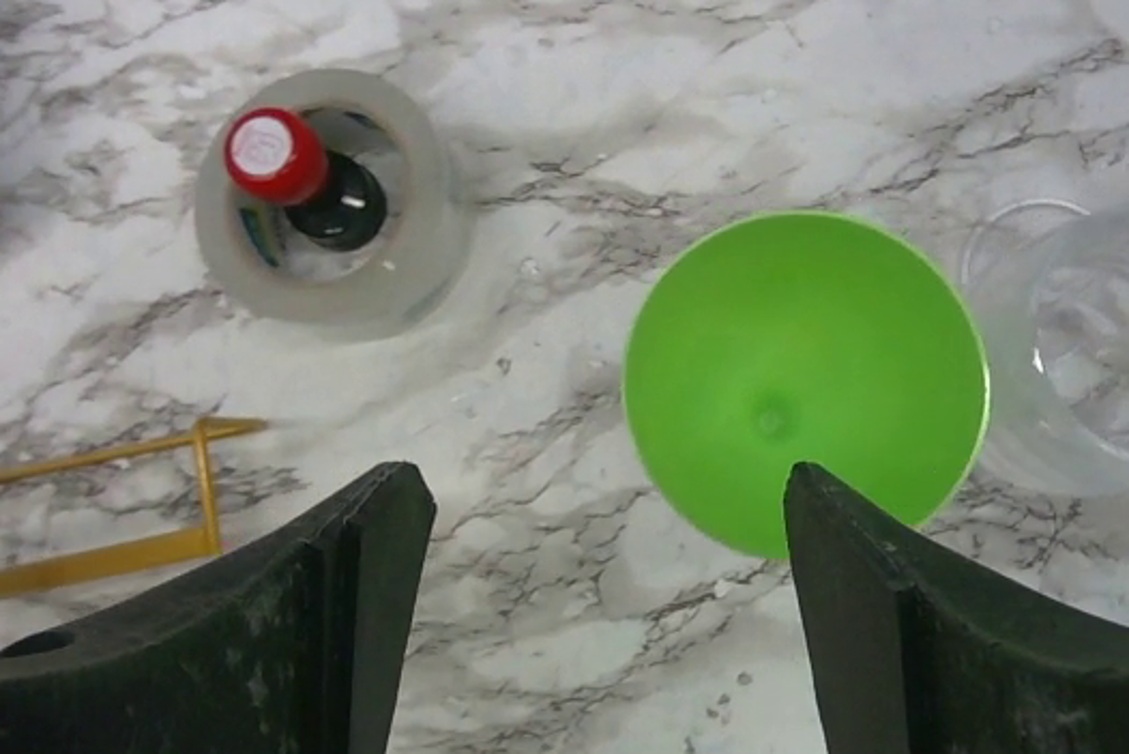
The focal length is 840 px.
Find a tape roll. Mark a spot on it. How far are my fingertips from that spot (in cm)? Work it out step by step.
Where the fingertips would meet: at (600, 486), depth ≈ 14.9 cm
Tape roll: at (415, 263), depth ≈ 34.3 cm
Forward = object depth - fingertip depth = 34.3 - 14.9 = 19.4 cm
Right of the fingertips ≈ -8.3 cm
Down from the fingertips ≈ -6.5 cm
Distance = √(forward² + right² + down²) = √(19.4² + (-8.3)² + (-6.5)²) = 22.1 cm
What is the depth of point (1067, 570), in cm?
33.6
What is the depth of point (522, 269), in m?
0.38
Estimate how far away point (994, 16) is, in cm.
36.9
